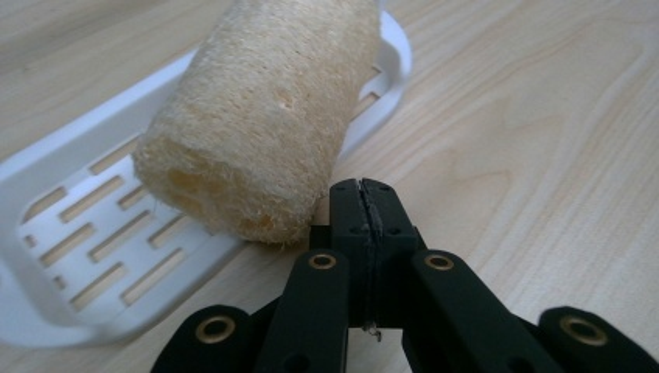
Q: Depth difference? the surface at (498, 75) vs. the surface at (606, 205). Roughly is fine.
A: Roughly 0.02 m farther from the camera.
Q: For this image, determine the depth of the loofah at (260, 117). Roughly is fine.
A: About 0.09 m.
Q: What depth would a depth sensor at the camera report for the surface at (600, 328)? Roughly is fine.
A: 0.05 m or so.
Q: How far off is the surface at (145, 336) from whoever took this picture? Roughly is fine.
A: Its depth is about 0.10 m.
